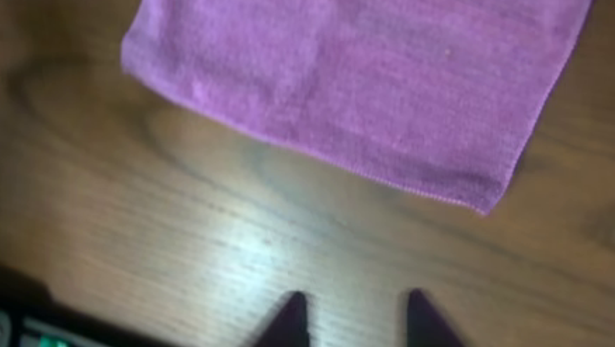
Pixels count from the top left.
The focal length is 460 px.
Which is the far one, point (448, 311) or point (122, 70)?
Point (122, 70)
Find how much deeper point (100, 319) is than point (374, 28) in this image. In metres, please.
Approx. 0.085 m
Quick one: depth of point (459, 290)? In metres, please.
Approx. 0.298 m
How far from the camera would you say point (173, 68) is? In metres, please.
Approx. 0.331 m
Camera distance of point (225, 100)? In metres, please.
Approx. 0.323 m
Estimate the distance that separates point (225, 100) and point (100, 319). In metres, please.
Approx. 0.203 m
